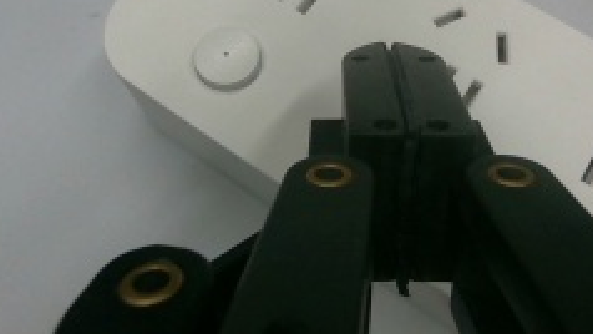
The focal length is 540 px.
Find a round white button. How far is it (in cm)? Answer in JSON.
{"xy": [227, 56], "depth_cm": 11.6}
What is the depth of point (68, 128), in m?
0.143
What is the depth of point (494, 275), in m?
0.068
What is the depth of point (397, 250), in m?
0.085
